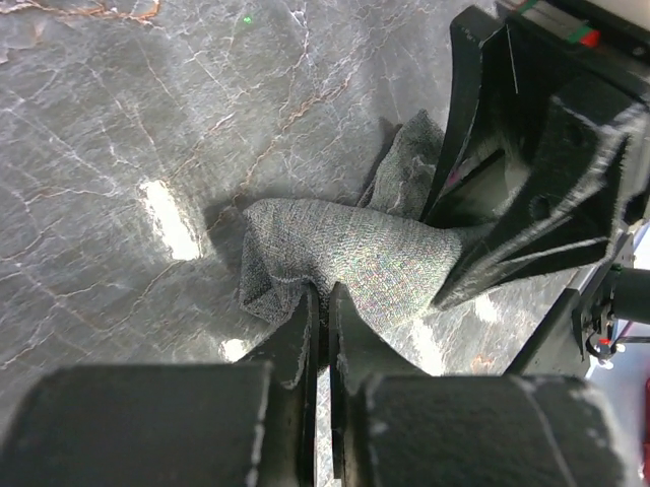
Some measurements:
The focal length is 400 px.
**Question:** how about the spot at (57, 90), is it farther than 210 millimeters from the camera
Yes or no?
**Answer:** No

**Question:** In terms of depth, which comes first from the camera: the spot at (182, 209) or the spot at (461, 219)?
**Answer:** The spot at (182, 209)

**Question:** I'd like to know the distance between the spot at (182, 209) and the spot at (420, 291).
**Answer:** 103 millimeters

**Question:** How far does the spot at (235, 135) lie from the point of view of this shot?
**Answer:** 152 millimeters

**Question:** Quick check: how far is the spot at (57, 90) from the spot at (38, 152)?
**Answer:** 19 millimeters

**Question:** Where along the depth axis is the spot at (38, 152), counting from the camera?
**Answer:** 113 millimeters

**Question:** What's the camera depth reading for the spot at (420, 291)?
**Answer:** 173 millimeters

